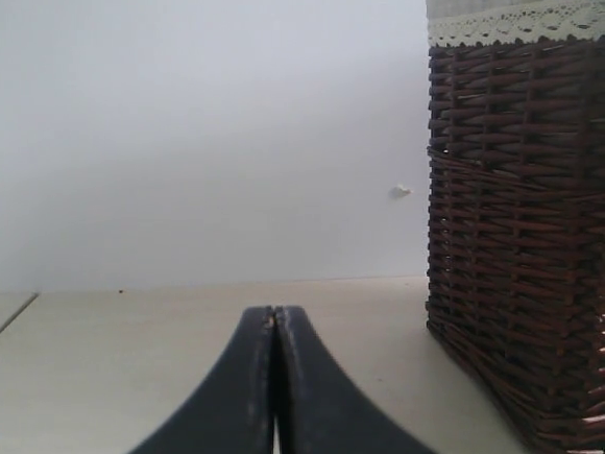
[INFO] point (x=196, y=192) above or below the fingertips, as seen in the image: Above.
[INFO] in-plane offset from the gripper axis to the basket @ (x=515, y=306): Right: 7.3 inches, down: 5.4 inches.
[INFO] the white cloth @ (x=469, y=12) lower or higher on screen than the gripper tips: Higher.
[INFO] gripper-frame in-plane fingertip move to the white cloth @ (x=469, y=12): Right: 6.1 inches, up: 2.9 inches.
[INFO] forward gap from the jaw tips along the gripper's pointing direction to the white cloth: 12.9 inches.
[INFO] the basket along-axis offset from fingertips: 9.5 inches.
